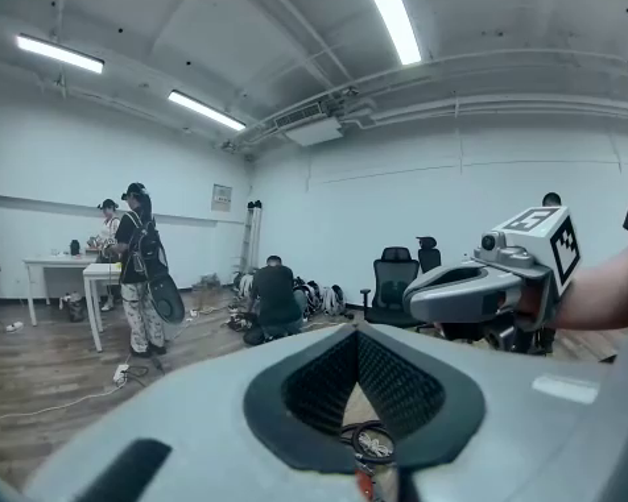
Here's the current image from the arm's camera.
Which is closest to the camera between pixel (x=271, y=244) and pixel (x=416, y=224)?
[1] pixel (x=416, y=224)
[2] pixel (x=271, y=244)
[1]
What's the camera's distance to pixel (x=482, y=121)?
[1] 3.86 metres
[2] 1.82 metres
[2]
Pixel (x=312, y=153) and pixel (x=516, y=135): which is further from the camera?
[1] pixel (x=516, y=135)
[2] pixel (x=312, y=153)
[2]
